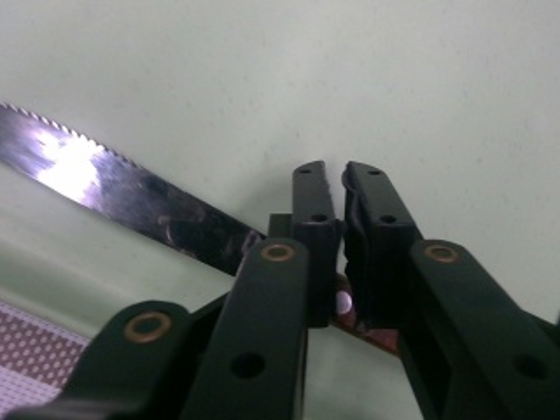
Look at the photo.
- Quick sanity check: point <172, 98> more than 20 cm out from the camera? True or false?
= False
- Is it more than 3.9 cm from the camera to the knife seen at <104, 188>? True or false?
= True
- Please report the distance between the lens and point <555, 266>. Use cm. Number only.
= 12.5
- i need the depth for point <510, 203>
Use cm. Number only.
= 12.2
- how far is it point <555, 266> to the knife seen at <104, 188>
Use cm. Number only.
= 14.5
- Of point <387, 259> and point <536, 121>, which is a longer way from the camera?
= point <536, 121>
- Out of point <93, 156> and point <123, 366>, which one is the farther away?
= point <93, 156>
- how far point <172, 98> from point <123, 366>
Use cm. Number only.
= 7.1
